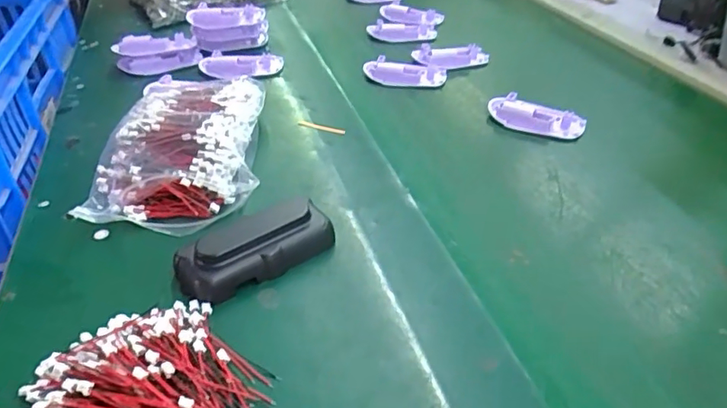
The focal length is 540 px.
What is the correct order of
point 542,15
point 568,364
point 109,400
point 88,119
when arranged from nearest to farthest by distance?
1. point 109,400
2. point 568,364
3. point 88,119
4. point 542,15

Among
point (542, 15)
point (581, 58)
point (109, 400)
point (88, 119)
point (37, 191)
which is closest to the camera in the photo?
point (109, 400)

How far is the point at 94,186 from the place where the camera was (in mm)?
433

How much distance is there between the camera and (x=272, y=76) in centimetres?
62.3

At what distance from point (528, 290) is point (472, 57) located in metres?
0.38

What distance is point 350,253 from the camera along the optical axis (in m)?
0.39

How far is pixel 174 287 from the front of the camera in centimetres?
36.3

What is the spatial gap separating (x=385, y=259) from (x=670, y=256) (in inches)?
8.32

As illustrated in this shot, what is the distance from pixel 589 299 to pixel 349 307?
0.513 feet

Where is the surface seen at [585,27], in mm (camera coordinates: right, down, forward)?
(309, -246, 753)

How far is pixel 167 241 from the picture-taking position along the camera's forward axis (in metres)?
0.40

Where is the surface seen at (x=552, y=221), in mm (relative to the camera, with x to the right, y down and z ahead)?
(148, 14, 422)

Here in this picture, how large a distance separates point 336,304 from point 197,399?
0.335 ft

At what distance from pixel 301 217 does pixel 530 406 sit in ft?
0.62

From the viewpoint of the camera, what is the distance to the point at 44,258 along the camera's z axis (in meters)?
0.39

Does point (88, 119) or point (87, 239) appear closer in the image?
point (87, 239)

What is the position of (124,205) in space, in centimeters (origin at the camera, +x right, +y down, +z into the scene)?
(-18.7, 0.1, 42.3)

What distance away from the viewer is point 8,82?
0.53 m

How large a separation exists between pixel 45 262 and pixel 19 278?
0.02 meters

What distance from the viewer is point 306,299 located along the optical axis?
0.35 m

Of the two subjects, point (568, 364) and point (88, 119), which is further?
point (88, 119)

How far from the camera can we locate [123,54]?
0.63 meters

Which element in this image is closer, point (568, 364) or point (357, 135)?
point (568, 364)
